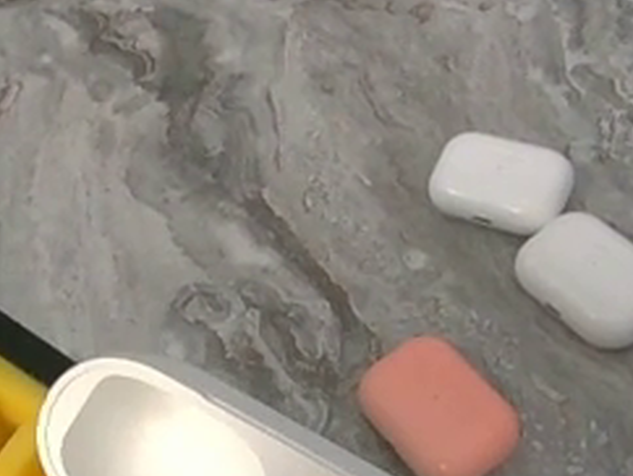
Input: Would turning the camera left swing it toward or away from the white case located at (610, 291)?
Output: Away from
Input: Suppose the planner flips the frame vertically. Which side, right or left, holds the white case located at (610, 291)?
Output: Right
